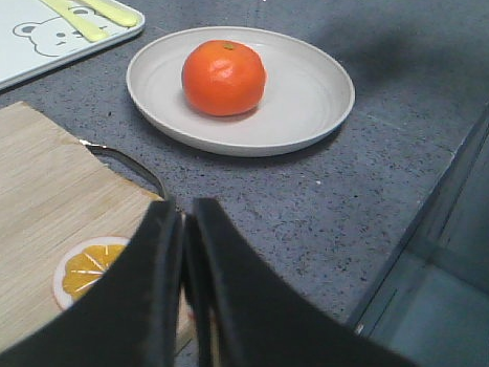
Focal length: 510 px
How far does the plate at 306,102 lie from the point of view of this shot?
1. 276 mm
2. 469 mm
2
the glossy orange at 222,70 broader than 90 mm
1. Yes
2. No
2
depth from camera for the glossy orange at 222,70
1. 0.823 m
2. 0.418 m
2
